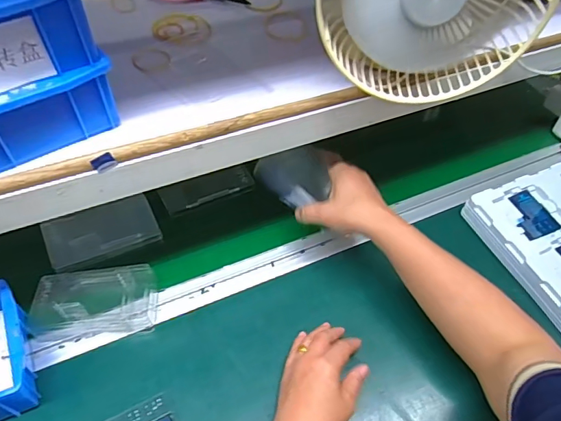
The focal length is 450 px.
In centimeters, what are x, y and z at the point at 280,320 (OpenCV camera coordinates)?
(0.0, 13.8, 55.6)

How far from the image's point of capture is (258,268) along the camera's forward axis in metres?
0.600

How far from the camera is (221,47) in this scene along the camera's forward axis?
500mm

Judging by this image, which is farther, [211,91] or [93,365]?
[93,365]

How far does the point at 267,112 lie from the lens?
0.445 meters

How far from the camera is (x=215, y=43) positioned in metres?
0.506

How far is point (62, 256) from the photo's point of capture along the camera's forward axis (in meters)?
0.578

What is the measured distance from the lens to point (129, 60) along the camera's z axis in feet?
1.576

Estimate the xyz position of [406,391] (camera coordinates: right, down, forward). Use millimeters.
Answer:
(145, 208, 493)

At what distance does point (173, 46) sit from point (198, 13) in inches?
2.73

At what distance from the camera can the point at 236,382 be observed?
1.604ft

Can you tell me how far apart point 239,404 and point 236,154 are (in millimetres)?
265

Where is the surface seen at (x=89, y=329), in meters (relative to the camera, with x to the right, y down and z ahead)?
(-0.221, 0.140, 0.539)

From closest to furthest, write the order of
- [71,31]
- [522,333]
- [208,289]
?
[71,31] < [522,333] < [208,289]

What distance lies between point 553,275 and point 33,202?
1.931 feet

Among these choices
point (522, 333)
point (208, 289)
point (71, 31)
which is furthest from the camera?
point (208, 289)

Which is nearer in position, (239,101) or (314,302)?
(239,101)

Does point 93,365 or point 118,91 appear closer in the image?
point 118,91

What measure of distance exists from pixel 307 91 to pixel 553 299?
40.1 centimetres

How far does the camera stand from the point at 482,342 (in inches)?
17.87

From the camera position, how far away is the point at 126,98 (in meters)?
0.444

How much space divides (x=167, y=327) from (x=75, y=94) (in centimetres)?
28.1

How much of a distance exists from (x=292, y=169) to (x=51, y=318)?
13.53 inches
